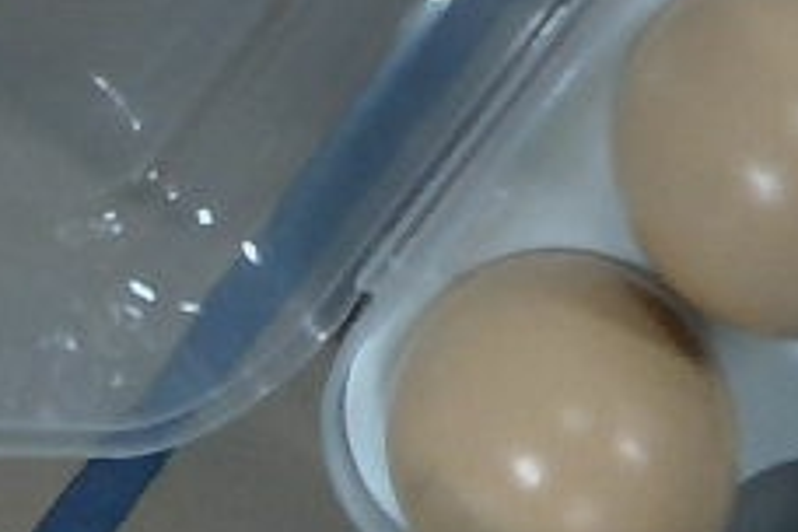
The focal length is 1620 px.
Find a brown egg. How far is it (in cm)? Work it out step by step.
Position in the image: (558, 404)
Edges: (390, 437), (736, 437)
Apparent span = 736 - 390 = 346 px
Real span ~ 3.9 cm
Depth = focal length * real span / apparent span = 1620 * 3.9 / 346 = 18.3 cm
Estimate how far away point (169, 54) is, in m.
0.23
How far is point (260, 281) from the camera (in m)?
0.23
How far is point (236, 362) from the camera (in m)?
0.24
